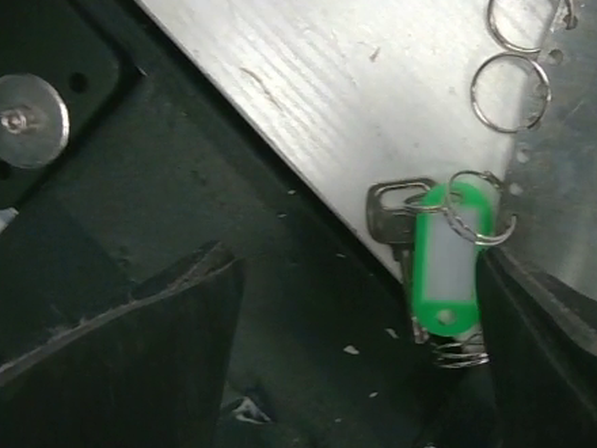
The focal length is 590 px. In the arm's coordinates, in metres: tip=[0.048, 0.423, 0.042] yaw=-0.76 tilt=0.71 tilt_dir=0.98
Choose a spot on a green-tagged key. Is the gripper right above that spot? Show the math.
Green-tagged key: pixel (447, 312)
Going straight down, the gripper lands at: (374, 220)
Gap right in the picture ≈ 0.024 m
Gap up in the picture ≈ -0.028 m
Picture right, in the arm's axes = (cos(yaw), sin(yaw)) = (cos(-0.76), sin(-0.76)) = (0.725, -0.689)
Picture up, in the arm's axes = (-sin(yaw), cos(yaw)) = (0.689, 0.725)
Move = gap right × picture right + gap up × picture up = 0.024 × (0.725, -0.689) + (-0.028) × (0.689, 0.725) = (-0.002, -0.037) m
Target = tip + move = (0.048, 0.423) + (-0.002, -0.037) = (0.046, 0.386) m
Distance to move = √((-0.002)² + (-0.037)²) = 0.037 m
Lined up (within 0.02 m)? 0.037 ≥ 0.02, so no
